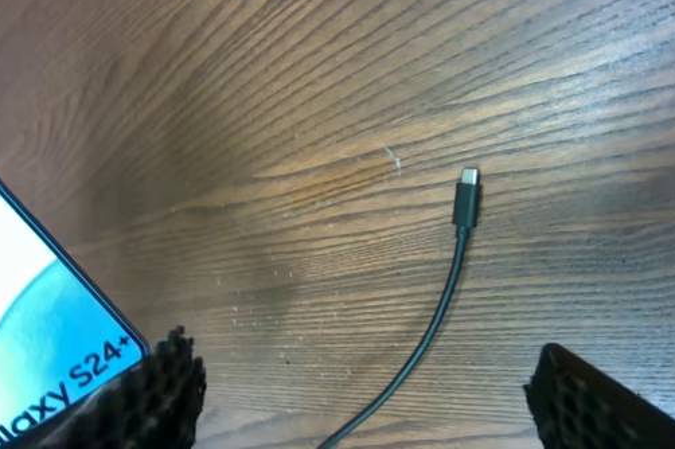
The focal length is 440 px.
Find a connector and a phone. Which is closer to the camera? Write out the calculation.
Connector: pixel (467, 199), depth ~ 20.0 cm
Phone: pixel (46, 342), depth ~ 17.3 cm
Compare the depths: 17.3 < 20.0
Answer: phone
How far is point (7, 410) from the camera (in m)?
0.169
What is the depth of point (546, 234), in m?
0.193
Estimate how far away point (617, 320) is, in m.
0.184
